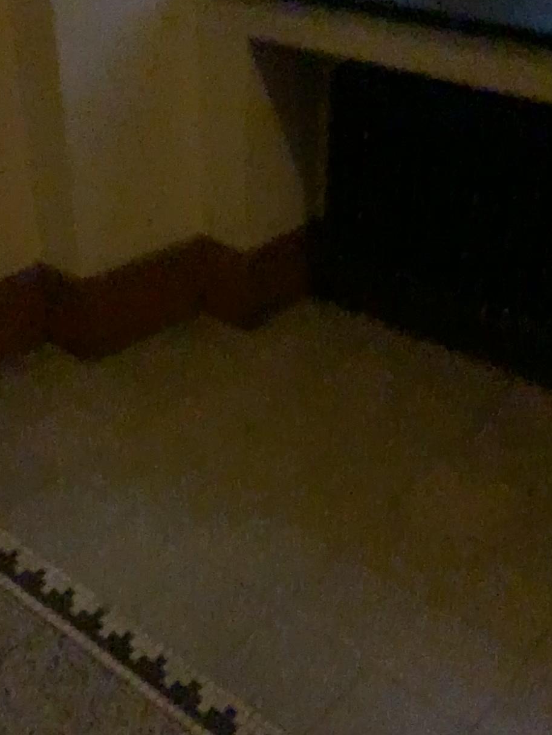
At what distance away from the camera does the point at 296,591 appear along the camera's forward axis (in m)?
1.85

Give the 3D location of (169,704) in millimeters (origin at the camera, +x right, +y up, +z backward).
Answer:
(-179, -565, -1623)

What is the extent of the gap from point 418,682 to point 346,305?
4.18 ft

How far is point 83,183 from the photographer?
2354 mm

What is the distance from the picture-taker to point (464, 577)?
1885 mm

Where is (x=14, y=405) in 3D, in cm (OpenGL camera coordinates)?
(-63, -9, -233)

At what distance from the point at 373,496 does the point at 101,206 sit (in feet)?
3.25

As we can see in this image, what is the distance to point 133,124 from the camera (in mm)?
2344

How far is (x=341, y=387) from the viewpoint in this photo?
2414 mm

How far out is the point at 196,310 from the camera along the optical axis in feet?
8.83

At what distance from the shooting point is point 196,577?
6.12ft

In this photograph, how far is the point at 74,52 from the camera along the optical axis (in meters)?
2.17

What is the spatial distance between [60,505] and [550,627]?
100cm

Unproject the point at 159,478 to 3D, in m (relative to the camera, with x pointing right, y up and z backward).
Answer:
(-0.25, -0.24, -2.11)

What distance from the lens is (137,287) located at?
2.55 meters
